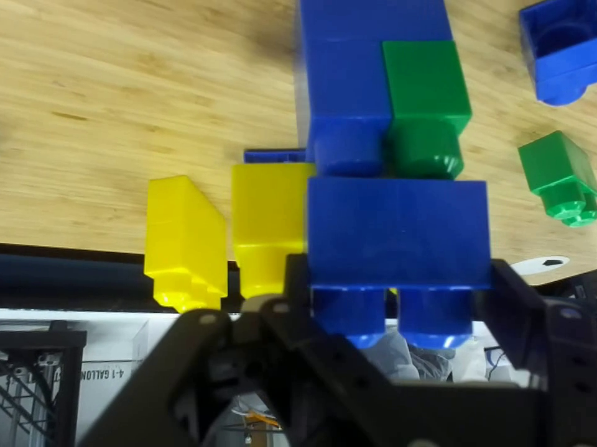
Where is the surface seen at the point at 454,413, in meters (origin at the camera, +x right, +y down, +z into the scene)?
(0.030, 0.037, 0.086)

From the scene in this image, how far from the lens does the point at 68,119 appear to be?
28.5 centimetres

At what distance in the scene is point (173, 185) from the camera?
13.86 inches

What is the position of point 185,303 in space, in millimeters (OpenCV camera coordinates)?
(-85, 61, 350)

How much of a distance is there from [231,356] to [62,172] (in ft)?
0.940

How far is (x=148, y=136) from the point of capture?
30.6 centimetres

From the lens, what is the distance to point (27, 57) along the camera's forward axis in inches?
9.28

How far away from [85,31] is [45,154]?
0.423 ft

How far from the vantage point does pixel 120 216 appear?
417 millimetres

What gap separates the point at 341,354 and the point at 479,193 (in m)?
0.089

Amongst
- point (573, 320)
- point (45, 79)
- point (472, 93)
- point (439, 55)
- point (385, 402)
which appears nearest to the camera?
point (385, 402)

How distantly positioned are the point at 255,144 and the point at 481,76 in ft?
0.496

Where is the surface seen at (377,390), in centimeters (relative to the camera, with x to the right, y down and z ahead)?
(1.5, 3.1, 8.3)

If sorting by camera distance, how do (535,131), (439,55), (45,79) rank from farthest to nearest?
(535,131), (45,79), (439,55)

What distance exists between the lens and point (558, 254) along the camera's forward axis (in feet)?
2.009

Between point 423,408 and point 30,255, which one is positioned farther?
point 30,255

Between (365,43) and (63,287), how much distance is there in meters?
0.512

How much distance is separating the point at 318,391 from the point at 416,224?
0.078m

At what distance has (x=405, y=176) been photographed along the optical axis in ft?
0.545

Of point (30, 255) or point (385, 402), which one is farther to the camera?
point (30, 255)

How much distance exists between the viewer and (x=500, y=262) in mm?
154

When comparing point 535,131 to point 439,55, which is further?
point 535,131

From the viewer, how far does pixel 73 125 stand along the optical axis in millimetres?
290
